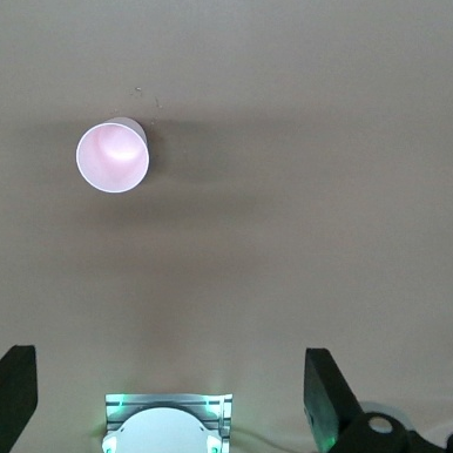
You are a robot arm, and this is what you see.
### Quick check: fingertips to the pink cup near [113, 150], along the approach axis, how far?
~39.1cm

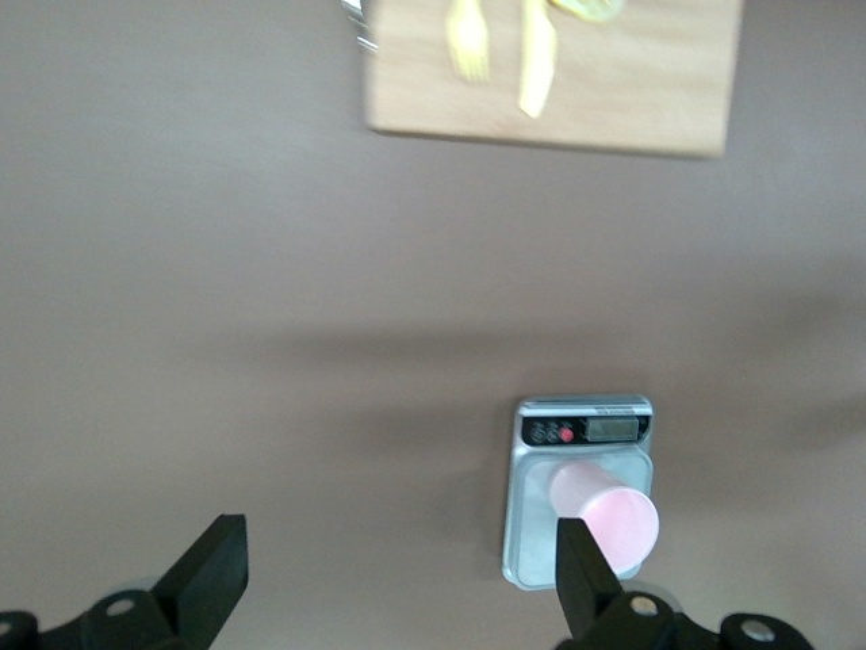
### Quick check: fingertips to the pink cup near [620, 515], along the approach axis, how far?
~26.4cm

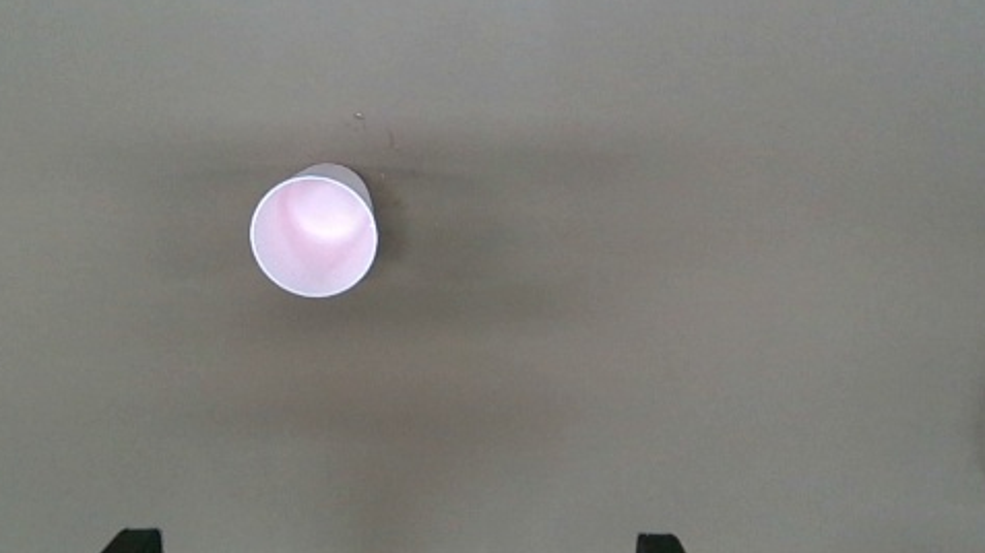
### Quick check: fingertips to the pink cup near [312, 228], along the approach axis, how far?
~39.4cm

